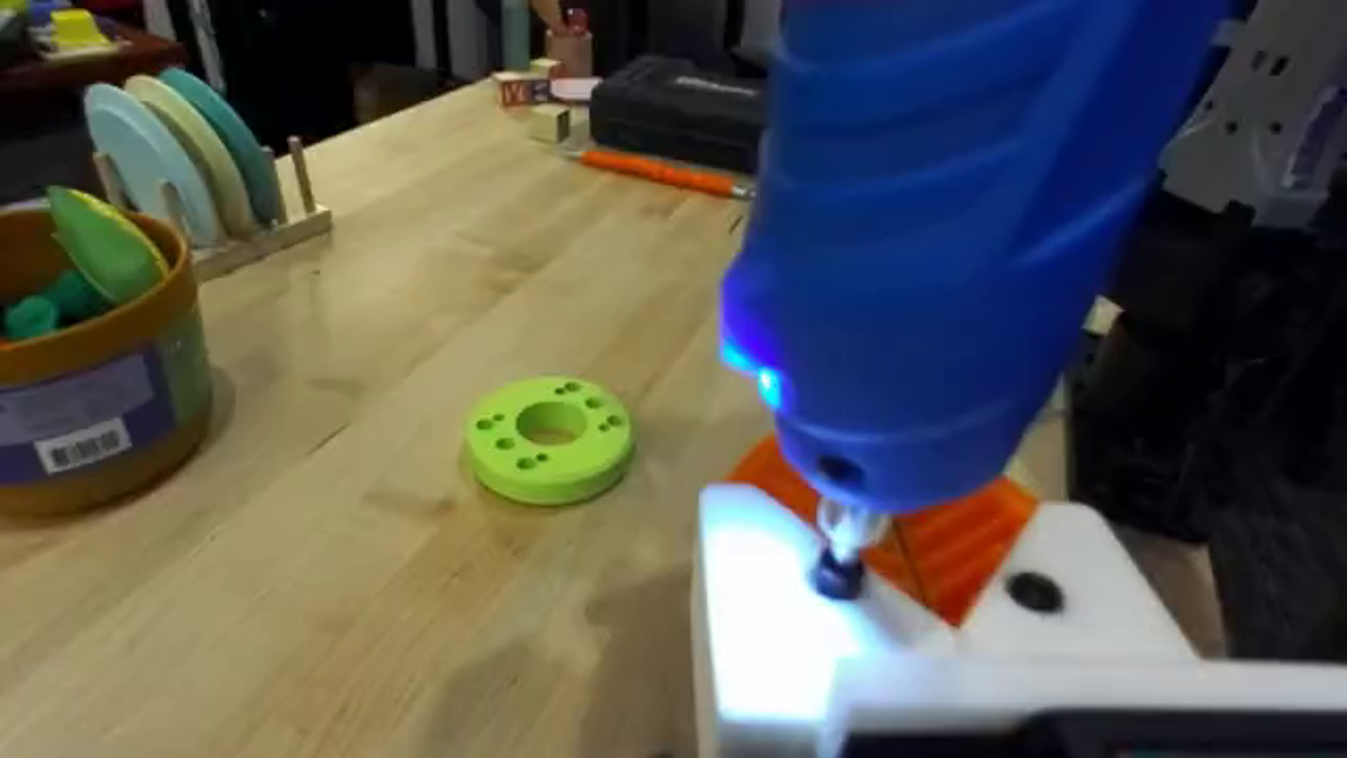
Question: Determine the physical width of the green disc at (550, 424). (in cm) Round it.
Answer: 9 centimeters

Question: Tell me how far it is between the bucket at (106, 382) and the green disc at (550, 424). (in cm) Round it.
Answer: 20 centimeters

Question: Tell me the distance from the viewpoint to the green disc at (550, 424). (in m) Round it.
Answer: 0.43 meters

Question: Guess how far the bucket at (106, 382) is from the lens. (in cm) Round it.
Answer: 33 centimeters

